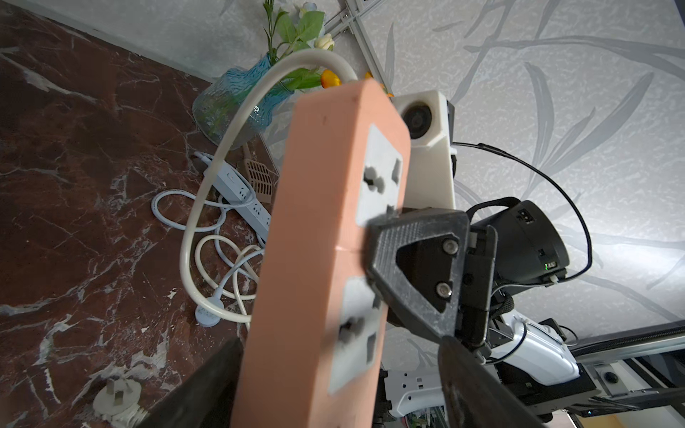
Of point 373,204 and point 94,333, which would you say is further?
point 94,333

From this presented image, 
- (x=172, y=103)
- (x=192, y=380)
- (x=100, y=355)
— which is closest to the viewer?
(x=192, y=380)

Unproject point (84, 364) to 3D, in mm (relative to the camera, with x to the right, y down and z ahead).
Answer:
(-257, 143, 240)

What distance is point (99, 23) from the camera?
1.309 feet

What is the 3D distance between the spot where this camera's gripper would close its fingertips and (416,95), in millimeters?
143

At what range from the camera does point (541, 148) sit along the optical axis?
23.72 inches

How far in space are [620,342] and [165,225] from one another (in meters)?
1.040

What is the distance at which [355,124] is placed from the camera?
0.067 metres

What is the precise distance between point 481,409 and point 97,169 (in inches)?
17.61

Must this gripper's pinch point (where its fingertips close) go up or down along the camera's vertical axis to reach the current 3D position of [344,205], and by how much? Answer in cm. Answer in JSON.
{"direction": "up", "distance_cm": 5.2}

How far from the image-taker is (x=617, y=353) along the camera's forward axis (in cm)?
59.9

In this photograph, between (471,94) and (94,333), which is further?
(471,94)

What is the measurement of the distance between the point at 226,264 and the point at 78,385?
21.9 cm

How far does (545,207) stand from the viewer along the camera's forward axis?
620 mm

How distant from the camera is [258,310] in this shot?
71mm

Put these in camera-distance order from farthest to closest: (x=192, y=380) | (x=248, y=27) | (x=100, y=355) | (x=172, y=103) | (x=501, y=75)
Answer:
1. (x=501, y=75)
2. (x=248, y=27)
3. (x=172, y=103)
4. (x=100, y=355)
5. (x=192, y=380)

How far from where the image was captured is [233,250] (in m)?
0.459

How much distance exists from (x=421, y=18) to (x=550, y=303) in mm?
796

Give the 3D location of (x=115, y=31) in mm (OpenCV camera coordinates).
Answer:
(-398, -300, 422)

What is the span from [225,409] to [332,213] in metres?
0.072

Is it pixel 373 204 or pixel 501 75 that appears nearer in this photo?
pixel 373 204

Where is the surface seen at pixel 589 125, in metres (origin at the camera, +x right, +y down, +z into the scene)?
(0.591, -0.195, 0.568)

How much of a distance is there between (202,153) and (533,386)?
0.673 metres

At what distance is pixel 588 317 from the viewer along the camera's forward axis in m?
0.633

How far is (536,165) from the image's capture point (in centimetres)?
61.0

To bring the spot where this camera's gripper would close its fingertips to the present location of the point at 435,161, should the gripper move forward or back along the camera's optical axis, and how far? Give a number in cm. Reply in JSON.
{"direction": "forward", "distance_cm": 5.3}

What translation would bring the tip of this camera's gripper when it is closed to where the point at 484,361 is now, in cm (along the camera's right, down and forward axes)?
(14.3, 8.8, 14.4)
